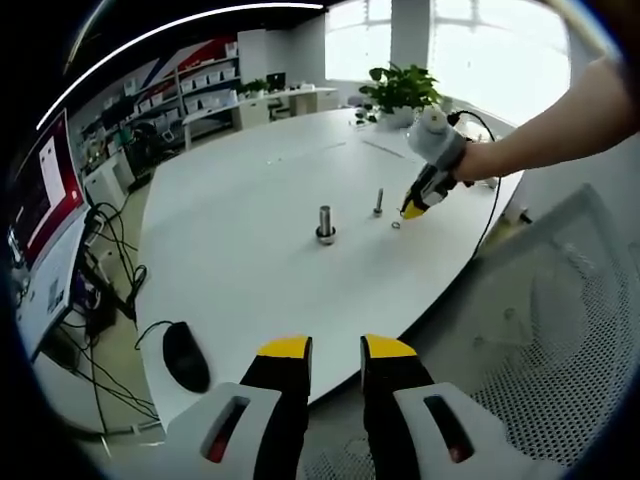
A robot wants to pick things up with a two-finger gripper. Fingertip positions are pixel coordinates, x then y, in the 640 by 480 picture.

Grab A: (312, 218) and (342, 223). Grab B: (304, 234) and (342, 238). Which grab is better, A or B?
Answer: A

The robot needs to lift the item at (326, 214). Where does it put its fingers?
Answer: [[311, 224], [340, 223]]

